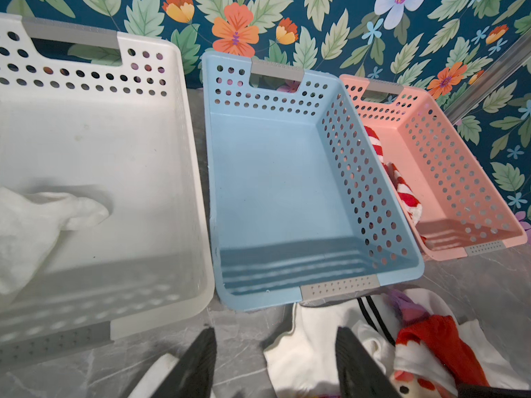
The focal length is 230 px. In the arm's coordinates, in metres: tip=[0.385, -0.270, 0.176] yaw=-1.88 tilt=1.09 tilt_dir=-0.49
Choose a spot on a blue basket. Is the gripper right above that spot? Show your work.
Blue basket: at (310, 226)
Where the gripper would land: (227, 359)
Error right in the image ≈ 0.095 m
Error up in the image ≈ 0.148 m
Image right, in the arm's axes = (cos(yaw), sin(yaw)) = (cos(-1.88), sin(-1.88)) = (-0.304, -0.953)
Image up, in the arm's axes = (-sin(yaw), cos(yaw)) = (0.953, -0.304)
Move = error right × image right + error up × image up = 0.095 × (-0.304, -0.953) + 0.148 × (0.953, -0.304) = (0.112, -0.136) m
New position = tip + move = (0.385, -0.270) + (0.112, -0.136) = (0.497, -0.406) m
Distance to move = √(0.112² + (-0.136)²) = 0.176 m
Lined up (within 0.02 m)? 0.176 ≥ 0.02, so no
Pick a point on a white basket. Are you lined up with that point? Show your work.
White basket: at (92, 135)
Where the gripper would land: (227, 359)
Error right in the image ≈ -0.189 m
Error up in the image ≈ 0.214 m
Image right, in the arm's axes = (cos(yaw), sin(yaw)) = (cos(-1.88), sin(-1.88)) = (-0.304, -0.953)
Image up, in the arm's axes = (-sin(yaw), cos(yaw)) = (0.953, -0.304)
Move = error right × image right + error up × image up = -0.189 × (-0.304, -0.953) + 0.214 × (0.953, -0.304) = (0.261, 0.115) m
New position = tip + move = (0.385, -0.270) + (0.261, 0.115) = (0.646, -0.155) m
Distance to move = √(0.261² + 0.115²) = 0.285 m
Lined up (within 0.02 m)? 0.285 ≥ 0.02, so no
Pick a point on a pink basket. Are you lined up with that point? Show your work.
Pink basket: at (469, 223)
Where the gripper would land: (227, 359)
Error right in the image ≈ 0.369 m
Error up in the image ≈ 0.181 m
Image right, in the arm's axes = (cos(yaw), sin(yaw)) = (cos(-1.88), sin(-1.88)) = (-0.304, -0.953)
Image up, in the arm's axes = (-sin(yaw), cos(yaw)) = (0.953, -0.304)
Move = error right × image right + error up × image up = 0.369 × (-0.304, -0.953) + 0.181 × (0.953, -0.304) = (0.060, -0.407) m
New position = tip + move = (0.385, -0.270) + (0.060, -0.407) = (0.445, -0.677) m
Distance to move = √(0.060² + (-0.407)²) = 0.411 m
Lined up (within 0.02 m)? 0.411 ≥ 0.02, so no
